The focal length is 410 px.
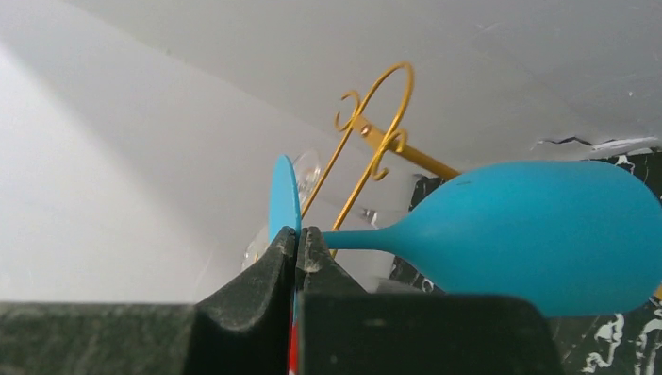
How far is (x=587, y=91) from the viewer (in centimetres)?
42.2

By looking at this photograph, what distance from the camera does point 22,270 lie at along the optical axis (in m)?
0.551

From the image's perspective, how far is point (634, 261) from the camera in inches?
5.28

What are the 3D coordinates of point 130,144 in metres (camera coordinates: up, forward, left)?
(0.066, 0.621, 0.310)

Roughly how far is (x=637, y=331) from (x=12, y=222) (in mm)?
757

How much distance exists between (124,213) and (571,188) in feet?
2.025

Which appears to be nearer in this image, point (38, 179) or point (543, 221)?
point (543, 221)

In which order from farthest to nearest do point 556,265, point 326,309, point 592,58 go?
point 592,58 → point 556,265 → point 326,309

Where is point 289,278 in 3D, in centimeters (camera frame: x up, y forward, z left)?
(-2.2, 9.8, 1.0)

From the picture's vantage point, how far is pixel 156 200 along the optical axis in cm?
63.2

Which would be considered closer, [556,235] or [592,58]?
[556,235]

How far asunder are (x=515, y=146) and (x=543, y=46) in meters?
0.217

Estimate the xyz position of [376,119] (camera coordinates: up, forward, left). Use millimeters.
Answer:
(107, 645, -71)

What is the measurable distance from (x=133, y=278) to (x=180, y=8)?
0.396 metres

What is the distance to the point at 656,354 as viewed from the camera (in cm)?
37.5

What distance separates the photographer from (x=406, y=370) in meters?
0.030

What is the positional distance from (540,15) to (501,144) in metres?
0.264

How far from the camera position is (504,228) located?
0.449ft

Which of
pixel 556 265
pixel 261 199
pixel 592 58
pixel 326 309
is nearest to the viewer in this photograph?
pixel 326 309

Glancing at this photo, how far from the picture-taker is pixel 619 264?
0.134 meters

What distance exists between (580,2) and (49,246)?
686mm

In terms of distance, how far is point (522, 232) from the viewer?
0.443ft
